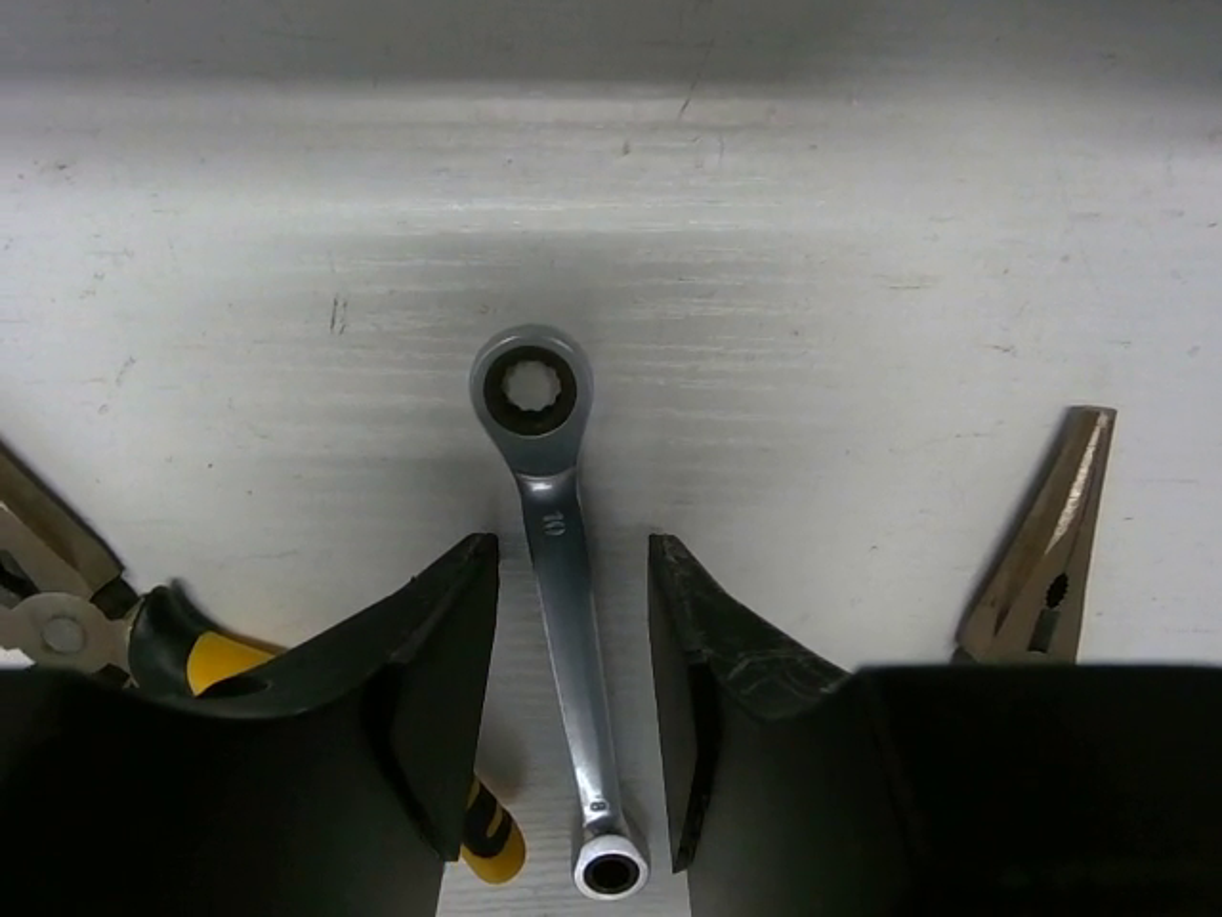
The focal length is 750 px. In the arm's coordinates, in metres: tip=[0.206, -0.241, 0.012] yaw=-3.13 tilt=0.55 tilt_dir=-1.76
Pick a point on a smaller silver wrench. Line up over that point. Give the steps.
Smaller silver wrench: at (537, 440)
Where the gripper would land: (569, 549)
Error right in the picture ≈ -0.006 m
Error up in the picture ≈ 0.024 m
Picture right, in the arm's axes = (cos(yaw), sin(yaw)) = (cos(-3.13), sin(-3.13)) = (-1.000, -0.012)
Picture up, in the arm's axes = (-sin(yaw), cos(yaw)) = (0.012, -1.000)
Move = error right · picture right + error up · picture up = -0.006 · (-1.000, -0.012) + 0.024 · (0.012, -1.000) = (0.006, -0.024) m
Goal = tip + move = (0.206, -0.241) + (0.006, -0.024) = (0.212, -0.265) m
Distance to move = √(0.006² + (-0.024)²) = 0.025 m
Lined up to begin with (within 0.02 m)? 0.025 ≥ 0.02, so no
